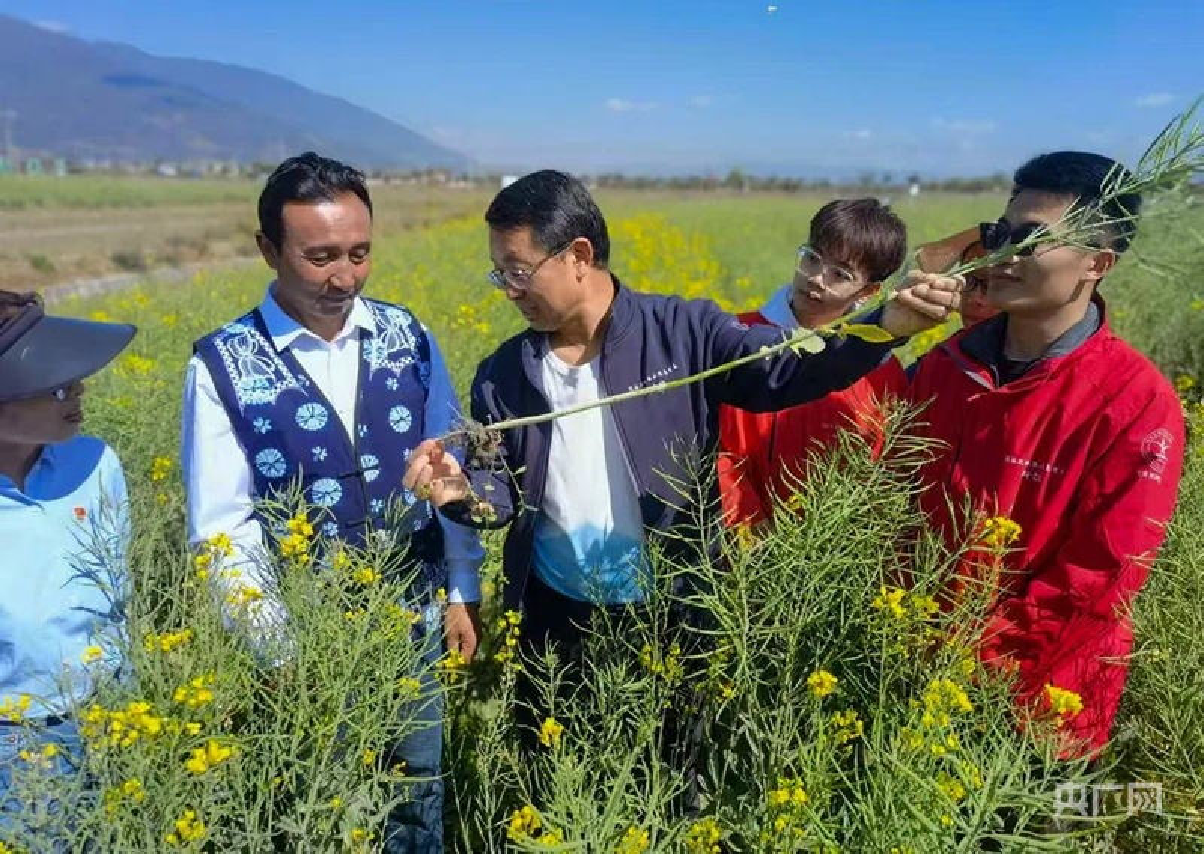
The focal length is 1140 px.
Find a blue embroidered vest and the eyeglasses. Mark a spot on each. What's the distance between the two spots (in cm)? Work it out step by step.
Blue embroidered vest: at (319, 436), depth ≈ 183.3 cm
Eyeglasses: at (519, 274), depth ≈ 175.6 cm
Difference in the image plane ≈ 41.2 cm
Depth difference = 183.3 − 175.6 = 7.7 cm
Distance = √(difference in the image plane² + depth difference²) = √(41.2² + 7.7²) = 41.9 cm
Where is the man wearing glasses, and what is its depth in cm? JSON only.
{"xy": [1054, 446], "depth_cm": 164.5}
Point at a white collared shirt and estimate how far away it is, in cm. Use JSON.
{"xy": [235, 473], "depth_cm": 179.0}
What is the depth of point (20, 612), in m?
1.633
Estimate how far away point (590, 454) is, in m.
1.827
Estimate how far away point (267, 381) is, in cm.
181.4
